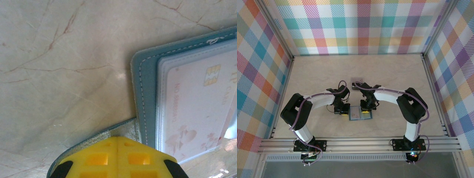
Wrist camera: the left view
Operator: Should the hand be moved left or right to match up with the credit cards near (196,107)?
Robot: To center on the credit cards near (196,107), the arm must translate right.
